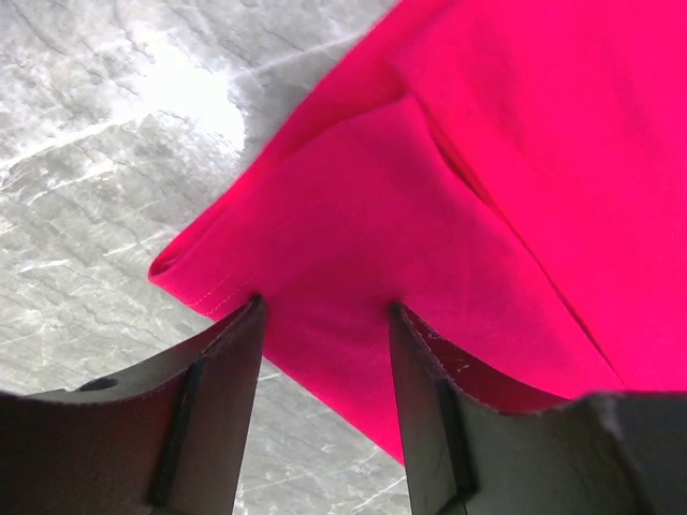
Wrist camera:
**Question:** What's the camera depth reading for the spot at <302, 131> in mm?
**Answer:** Around 123 millimeters.

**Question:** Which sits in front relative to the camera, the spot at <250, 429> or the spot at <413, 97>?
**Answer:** The spot at <413, 97>.

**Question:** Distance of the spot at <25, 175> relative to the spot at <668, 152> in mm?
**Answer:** Around 200 millimeters.

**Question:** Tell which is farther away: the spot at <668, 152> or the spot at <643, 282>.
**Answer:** The spot at <643, 282>.

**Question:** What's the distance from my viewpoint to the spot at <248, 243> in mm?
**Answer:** Around 140 millimeters.

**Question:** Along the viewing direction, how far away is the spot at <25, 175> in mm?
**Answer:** Around 131 millimeters.

